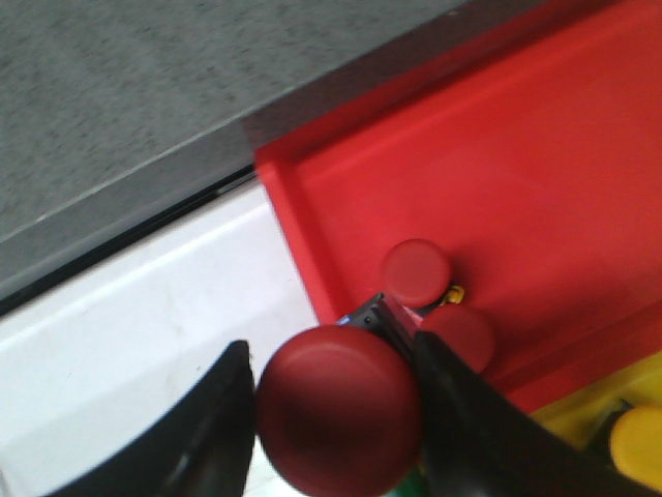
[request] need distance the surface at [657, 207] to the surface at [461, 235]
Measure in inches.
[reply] I get 4.8 inches.
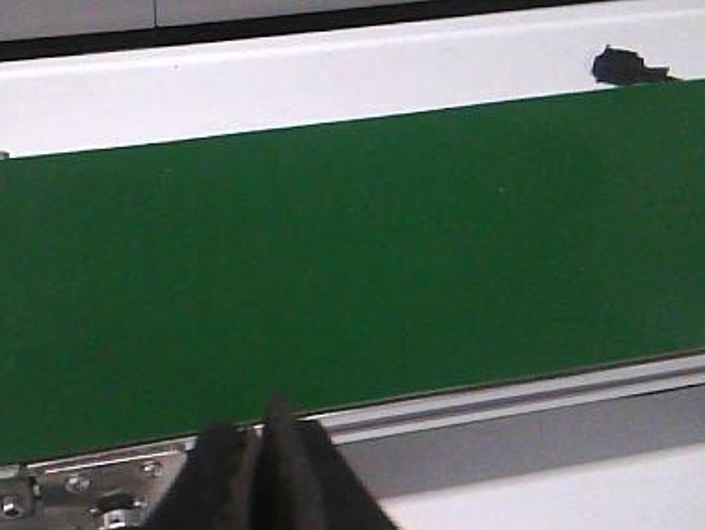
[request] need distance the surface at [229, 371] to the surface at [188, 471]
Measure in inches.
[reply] I get 8.6 inches.
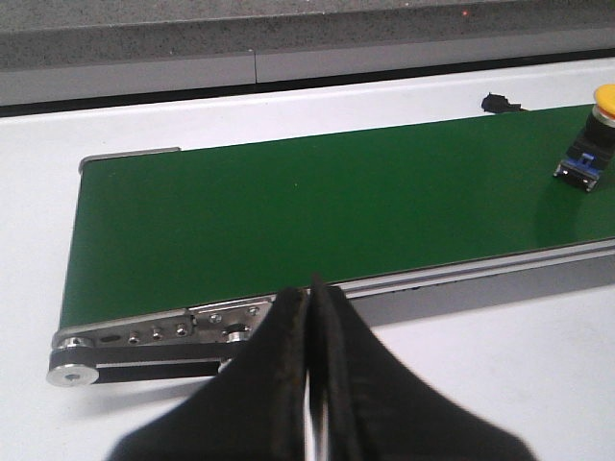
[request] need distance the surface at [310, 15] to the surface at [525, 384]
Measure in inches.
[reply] I get 15.7 inches.
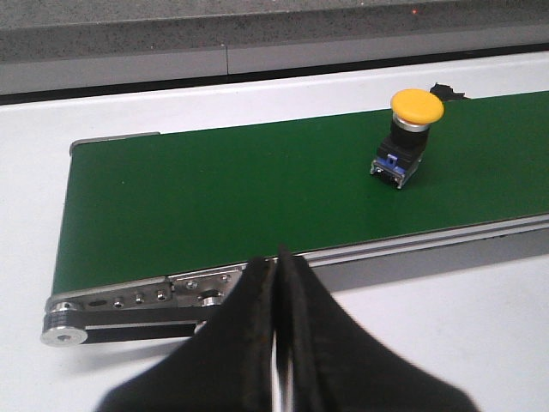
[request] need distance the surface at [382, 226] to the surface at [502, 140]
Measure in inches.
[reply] I get 6.5 inches.
